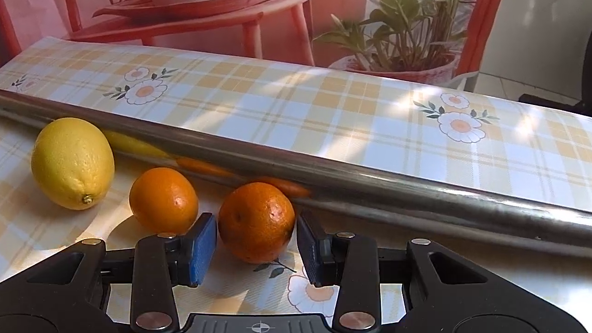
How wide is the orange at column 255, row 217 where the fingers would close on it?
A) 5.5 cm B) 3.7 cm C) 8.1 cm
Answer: B
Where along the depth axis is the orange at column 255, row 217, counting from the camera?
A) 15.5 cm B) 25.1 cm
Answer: A
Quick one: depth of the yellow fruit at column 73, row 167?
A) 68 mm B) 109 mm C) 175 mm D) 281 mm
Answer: C
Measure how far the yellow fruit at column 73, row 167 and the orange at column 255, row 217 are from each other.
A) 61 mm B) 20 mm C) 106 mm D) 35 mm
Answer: C
